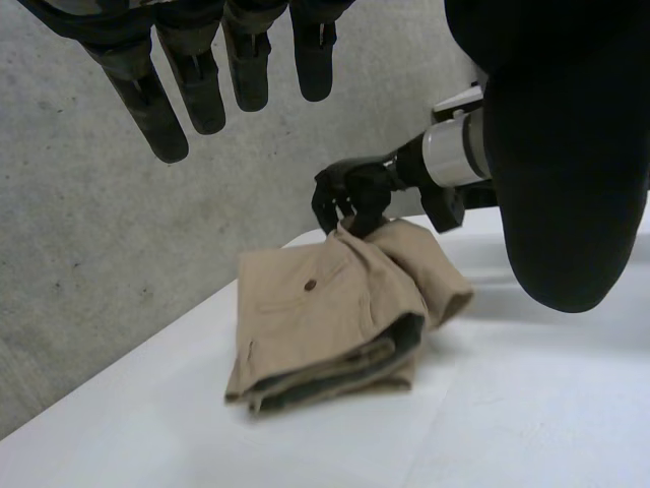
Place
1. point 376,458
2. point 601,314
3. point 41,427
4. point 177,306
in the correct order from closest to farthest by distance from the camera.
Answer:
1. point 376,458
2. point 601,314
3. point 41,427
4. point 177,306

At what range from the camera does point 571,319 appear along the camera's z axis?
382mm

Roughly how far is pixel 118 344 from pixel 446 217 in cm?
56.2

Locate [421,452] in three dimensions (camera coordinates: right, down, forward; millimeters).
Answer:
(72, 154, 297)

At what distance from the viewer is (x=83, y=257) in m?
0.62

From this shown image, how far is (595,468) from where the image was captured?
0.24 m

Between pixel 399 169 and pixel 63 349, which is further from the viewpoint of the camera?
pixel 63 349

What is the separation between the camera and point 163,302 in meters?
0.72

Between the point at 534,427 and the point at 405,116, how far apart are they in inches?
53.77

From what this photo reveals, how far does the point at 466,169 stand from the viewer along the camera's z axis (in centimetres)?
36.3

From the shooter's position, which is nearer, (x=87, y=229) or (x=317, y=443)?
(x=317, y=443)

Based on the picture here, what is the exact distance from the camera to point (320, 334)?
36.7cm

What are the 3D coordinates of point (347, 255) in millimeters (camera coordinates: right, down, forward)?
(22, 8, 410)

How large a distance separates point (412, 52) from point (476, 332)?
1.44 m

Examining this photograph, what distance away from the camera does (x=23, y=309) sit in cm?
56.1

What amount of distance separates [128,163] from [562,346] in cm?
68.6

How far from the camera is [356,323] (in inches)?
14.15

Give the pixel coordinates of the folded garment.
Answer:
(325, 316)
